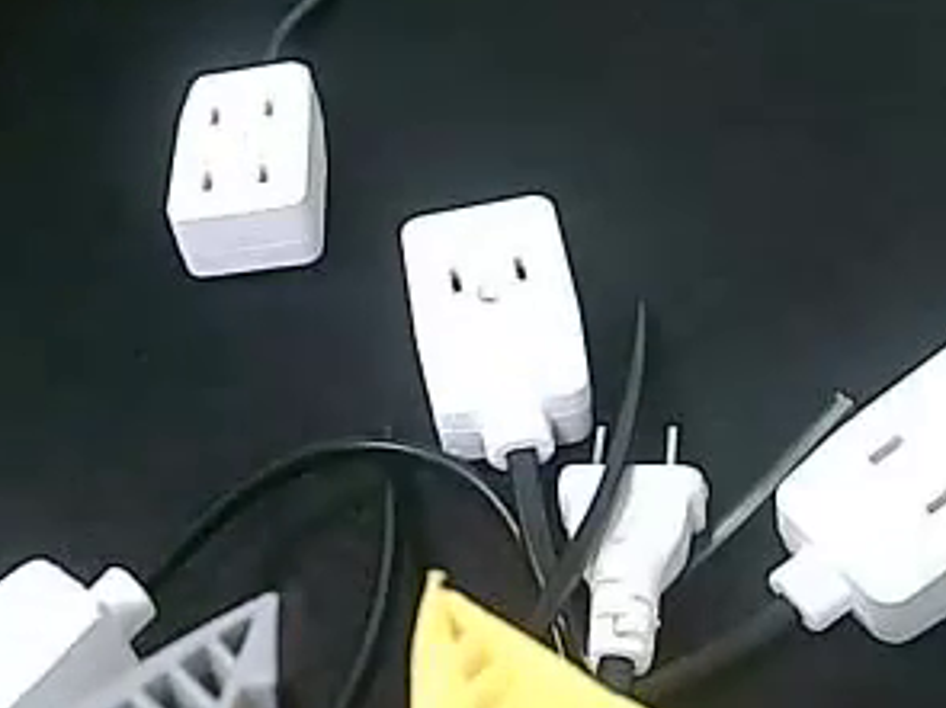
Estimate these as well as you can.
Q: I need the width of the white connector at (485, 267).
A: approximately 1.1in
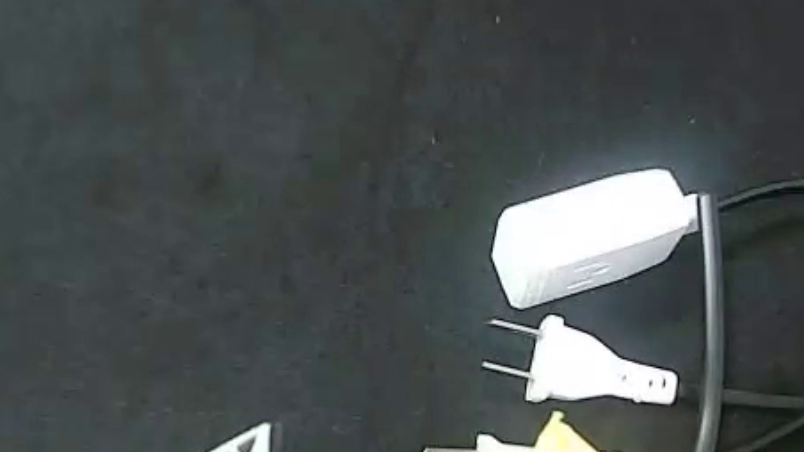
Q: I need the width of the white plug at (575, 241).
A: approximately 1.2in
